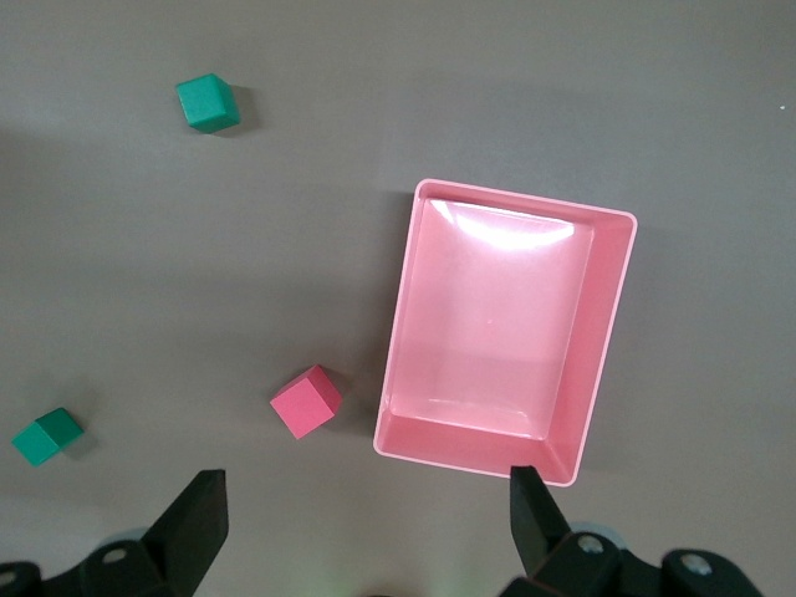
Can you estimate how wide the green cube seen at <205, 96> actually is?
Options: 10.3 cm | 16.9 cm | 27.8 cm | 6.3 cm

6.3 cm

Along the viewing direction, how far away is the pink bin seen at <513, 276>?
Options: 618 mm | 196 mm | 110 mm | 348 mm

618 mm

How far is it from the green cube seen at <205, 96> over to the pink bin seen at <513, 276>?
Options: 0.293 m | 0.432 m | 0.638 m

0.432 m

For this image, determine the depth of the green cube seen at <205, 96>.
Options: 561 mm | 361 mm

561 mm

